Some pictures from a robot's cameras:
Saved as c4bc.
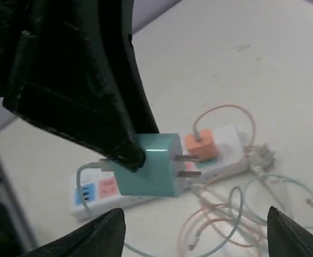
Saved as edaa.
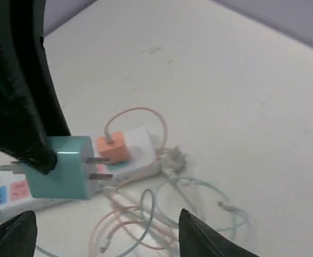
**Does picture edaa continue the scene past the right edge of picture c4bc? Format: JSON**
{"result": "yes"}

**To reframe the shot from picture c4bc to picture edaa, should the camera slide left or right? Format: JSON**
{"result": "right"}

